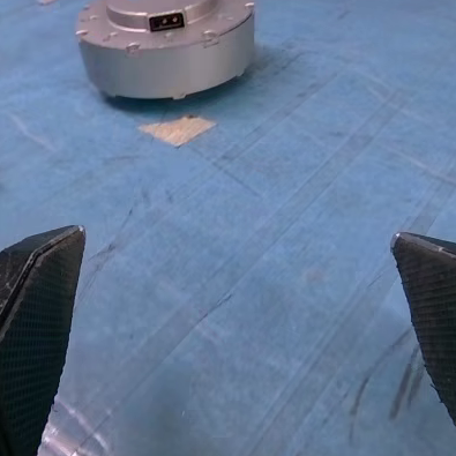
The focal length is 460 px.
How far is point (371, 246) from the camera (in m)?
0.150
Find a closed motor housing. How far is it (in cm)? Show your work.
Position in the image: (165, 34)
Endpoints: (77, 35), (253, 35)
Size in pixels = 253 − 77 = 176 px
Real size ≈ 8.7 cm
Distance from the camera = focal length × real size / size in pixels = 460 × 8.7 / 176 = 22.7 cm
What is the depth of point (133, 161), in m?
0.196
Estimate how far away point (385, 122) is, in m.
0.196
